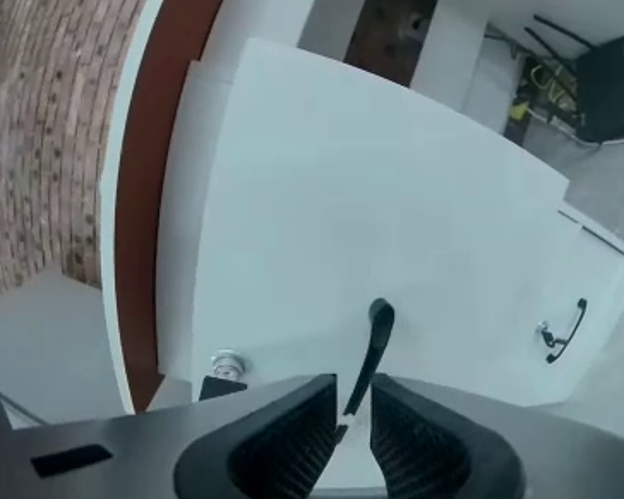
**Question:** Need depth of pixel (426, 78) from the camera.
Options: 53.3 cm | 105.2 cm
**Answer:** 53.3 cm

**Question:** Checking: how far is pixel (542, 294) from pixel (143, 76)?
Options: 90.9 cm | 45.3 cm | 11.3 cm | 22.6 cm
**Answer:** 45.3 cm

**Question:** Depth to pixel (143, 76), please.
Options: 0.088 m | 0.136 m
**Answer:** 0.136 m

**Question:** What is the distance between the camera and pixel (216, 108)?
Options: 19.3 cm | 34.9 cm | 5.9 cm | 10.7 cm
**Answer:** 19.3 cm

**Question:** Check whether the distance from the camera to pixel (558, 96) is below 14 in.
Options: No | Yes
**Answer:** No

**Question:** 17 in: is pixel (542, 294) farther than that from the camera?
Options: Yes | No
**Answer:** No

